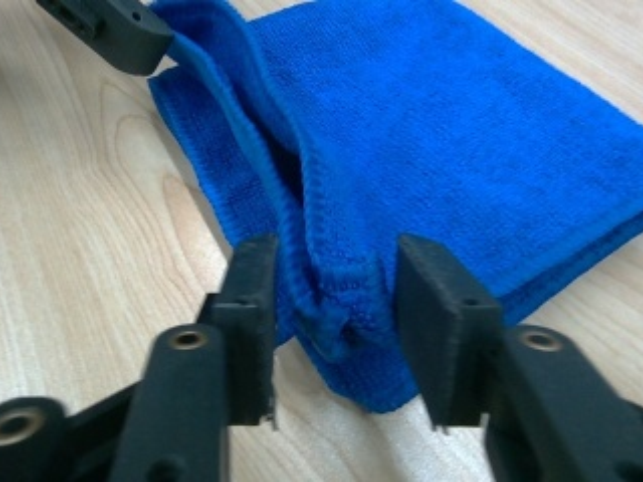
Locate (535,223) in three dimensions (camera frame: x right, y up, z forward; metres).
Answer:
(0.061, 0.005, 0.127)

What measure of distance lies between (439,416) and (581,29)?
22.8 centimetres

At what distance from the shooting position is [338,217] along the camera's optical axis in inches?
4.33

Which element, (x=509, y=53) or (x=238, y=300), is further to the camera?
(x=509, y=53)

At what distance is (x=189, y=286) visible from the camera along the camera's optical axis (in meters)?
0.145

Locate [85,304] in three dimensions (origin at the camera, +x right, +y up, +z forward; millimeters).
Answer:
(-79, -21, 141)

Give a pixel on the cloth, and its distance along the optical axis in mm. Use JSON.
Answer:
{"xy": [479, 131], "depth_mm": 148}

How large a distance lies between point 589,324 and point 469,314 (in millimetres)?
94

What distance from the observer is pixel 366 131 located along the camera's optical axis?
15.3 centimetres

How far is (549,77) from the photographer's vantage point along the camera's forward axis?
0.164 meters

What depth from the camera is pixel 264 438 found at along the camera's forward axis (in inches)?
4.74

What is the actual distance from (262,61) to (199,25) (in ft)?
0.144

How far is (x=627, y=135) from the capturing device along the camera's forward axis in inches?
5.86

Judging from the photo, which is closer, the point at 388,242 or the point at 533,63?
the point at 388,242

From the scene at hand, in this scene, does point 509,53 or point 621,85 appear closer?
point 509,53

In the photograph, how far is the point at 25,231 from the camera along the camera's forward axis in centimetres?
15.6

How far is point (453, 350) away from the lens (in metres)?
0.071

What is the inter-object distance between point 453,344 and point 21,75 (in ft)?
0.774
